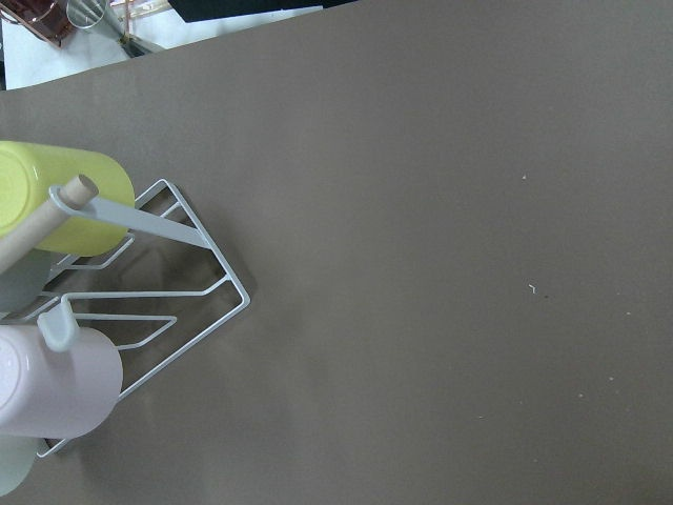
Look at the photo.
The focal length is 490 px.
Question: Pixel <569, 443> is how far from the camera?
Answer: approximately 14.1 inches

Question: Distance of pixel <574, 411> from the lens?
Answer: approximately 14.1 inches

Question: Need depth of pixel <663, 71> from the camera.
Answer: approximately 14.6 inches

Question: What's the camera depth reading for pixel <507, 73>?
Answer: approximately 15.4 inches

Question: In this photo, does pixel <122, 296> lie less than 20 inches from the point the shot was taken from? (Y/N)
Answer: Y

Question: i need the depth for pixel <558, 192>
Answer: approximately 14.8 inches

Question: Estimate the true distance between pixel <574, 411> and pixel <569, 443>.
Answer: approximately 0.9 inches

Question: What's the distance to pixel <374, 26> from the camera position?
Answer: approximately 16.2 inches

